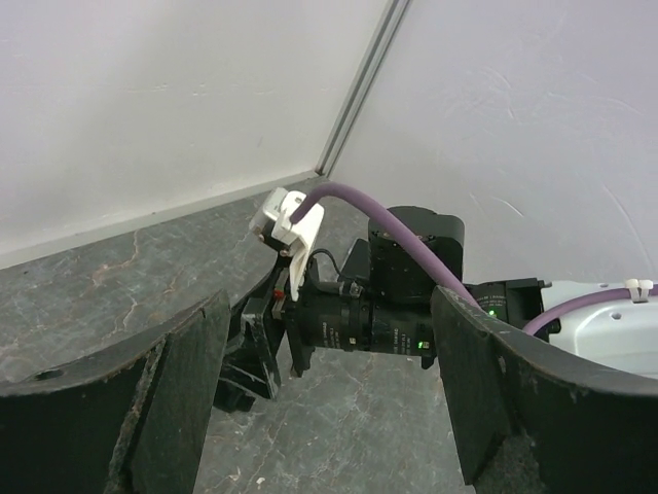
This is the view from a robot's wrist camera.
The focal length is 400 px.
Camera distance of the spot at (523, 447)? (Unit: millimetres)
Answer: 77 millimetres
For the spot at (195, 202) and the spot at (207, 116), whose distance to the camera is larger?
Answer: The spot at (195, 202)
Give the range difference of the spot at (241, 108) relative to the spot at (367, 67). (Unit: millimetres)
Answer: -150 millimetres
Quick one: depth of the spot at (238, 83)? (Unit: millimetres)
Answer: 566 millimetres
